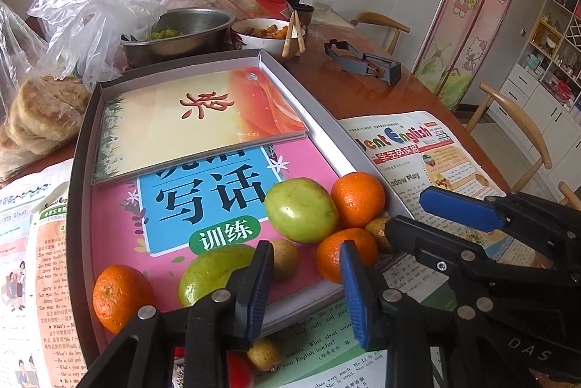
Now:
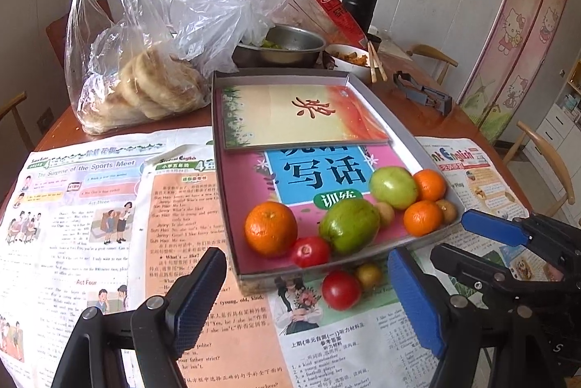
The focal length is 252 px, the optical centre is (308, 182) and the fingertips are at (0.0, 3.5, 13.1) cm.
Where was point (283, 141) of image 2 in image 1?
[158, 160]
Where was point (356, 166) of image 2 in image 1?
[255, 177]
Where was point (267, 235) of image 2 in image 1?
[109, 319]
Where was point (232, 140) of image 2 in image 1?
[100, 171]
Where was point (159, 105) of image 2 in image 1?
[43, 138]
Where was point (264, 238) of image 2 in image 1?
[108, 322]
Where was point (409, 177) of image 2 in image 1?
[320, 196]
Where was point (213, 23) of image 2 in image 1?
[71, 30]
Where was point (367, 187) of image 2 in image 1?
[265, 212]
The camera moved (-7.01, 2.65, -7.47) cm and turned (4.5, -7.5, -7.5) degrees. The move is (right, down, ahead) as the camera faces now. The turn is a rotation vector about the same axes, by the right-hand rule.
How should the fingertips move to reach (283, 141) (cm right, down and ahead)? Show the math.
In image 1: (158, 160)
Lens distortion: too large to triangulate
Depth ≈ 27.0 cm
Right of the camera = (x - centre x) × depth / focal length = (283 - 308) × 27.0 / 252 = -2.7 cm
Down from the camera = (y - centre y) × depth / focal length = (141 - 182) × 27.0 / 252 = -4.4 cm
From the fingertips = (right, down, depth) - fingertips = (-2.7, -4.4, 27.0) - (0.0, 3.5, 13.1) = (-2.7, -7.9, 13.9) cm
Between the fingers? no
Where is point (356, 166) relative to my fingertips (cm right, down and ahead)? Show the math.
In image 1: (255, 177)
Lens distortion: small
With the camera's turn undone = (255, 177) rotated by (-4.5, 7.5, 7.5) degrees = (288, 192)
Shift in x = 288 - 356 = -68 px
Pixels from centre = 288 - 308 = -20 px
Depth = (focal length × move right - pixels from centre × move ahead) / shift = (252 × (-7.01) - (-20) × (-7.47)) / (-68) = (-1766.52 - 149.4) / (-68) = -1915.92 / (-68) = 28.2 cm
Right of the camera = (x - centre x) × depth / focal length = (356 - 308) × 28.2 / 252 = 5.4 cm
Down from the camera = (y - centre y) × depth / focal length = (166 - 182) × 28.2 / 252 = -1.8 cm
From the fingertips = (right, down, depth) - fingertips = (5.4, -1.8, 28.2) - (0.0, 3.5, 13.1) = (5.4, -5.3, 15.1) cm
Between the fingers? no
